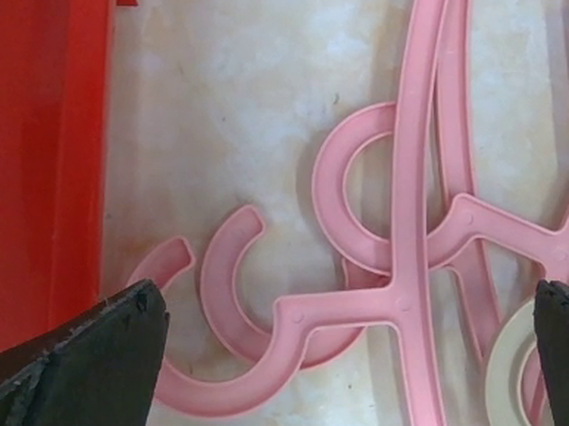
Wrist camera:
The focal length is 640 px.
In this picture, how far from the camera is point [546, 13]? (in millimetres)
302
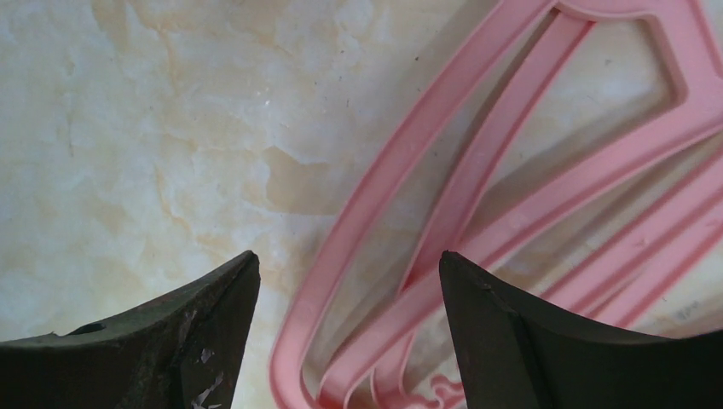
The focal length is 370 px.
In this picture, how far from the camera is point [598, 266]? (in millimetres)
157
